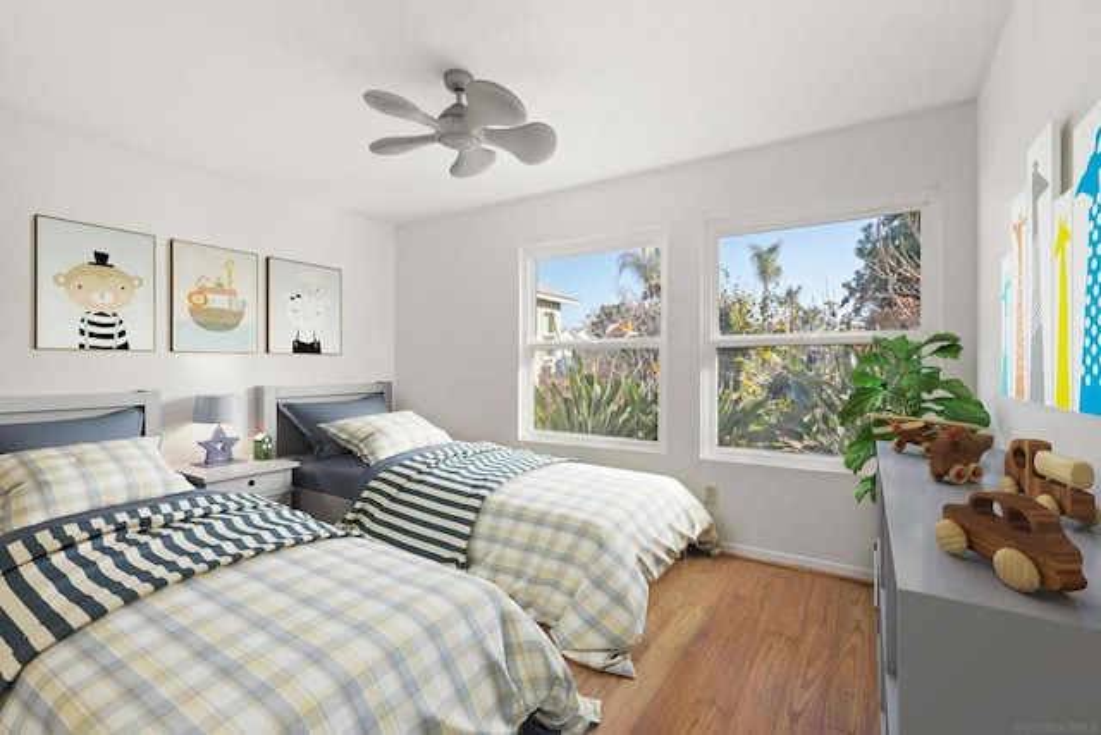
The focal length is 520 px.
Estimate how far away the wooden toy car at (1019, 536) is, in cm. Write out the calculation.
Edge pixels: (942, 507), (1087, 585)
Actual size ≈ 22.6 cm
Apparent size = √((1087 - 942)² + (585 - 507)²) = 165 px
Depth = focal length · actual size / apparent size = 520 · 22.6 / 165 = 71.2 cm
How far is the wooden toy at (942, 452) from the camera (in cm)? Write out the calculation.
Edge pixels: (869, 417), (994, 438)
Actual size ≈ 31.5 cm
Apparent size = √((994 - 869)² + (438 - 417)²) = 127 px
Depth = focal length · actual size / apparent size = 520 · 31.5 / 127 = 129.0 cm
